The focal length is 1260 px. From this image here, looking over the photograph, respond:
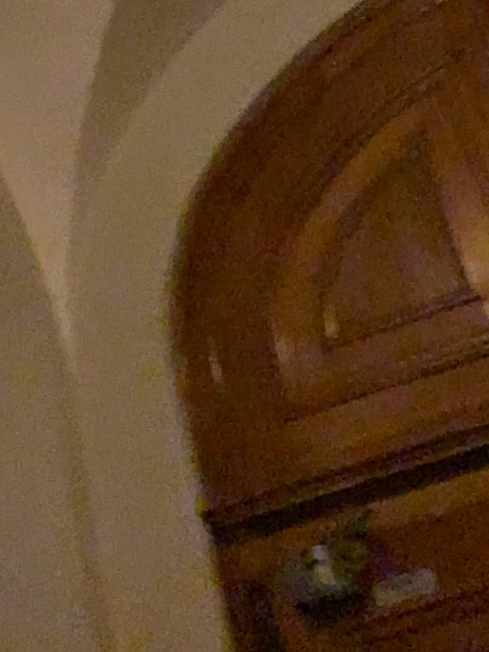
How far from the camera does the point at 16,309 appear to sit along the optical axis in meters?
4.04

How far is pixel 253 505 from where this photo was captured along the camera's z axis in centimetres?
384

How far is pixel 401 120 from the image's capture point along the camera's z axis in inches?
159

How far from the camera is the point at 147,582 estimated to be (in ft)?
12.6

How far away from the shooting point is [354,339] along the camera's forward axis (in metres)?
3.90

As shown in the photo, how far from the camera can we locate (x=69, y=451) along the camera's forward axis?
3945 mm

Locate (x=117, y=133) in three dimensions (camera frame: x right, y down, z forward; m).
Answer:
(-0.44, -0.67, 4.31)

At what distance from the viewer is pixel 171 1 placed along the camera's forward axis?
4.24 meters

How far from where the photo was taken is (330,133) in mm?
4110

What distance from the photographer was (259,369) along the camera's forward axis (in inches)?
156
